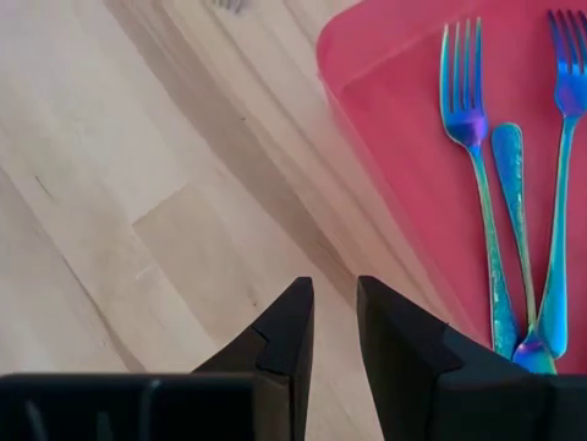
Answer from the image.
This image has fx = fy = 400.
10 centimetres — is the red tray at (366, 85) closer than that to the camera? No
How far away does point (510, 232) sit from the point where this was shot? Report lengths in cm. 22.9
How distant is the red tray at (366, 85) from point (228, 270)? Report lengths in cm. 13.8
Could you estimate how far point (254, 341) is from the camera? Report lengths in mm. 68
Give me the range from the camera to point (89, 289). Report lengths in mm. 243
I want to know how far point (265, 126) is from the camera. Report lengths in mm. 239
